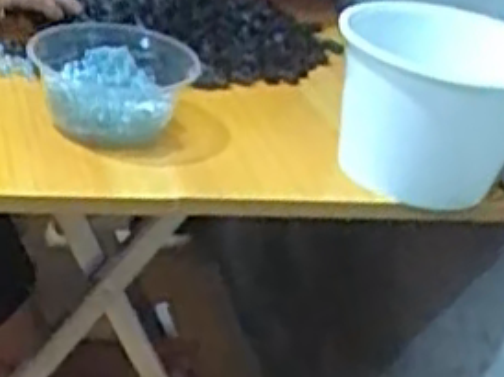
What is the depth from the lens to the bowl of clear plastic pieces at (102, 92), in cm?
86.4
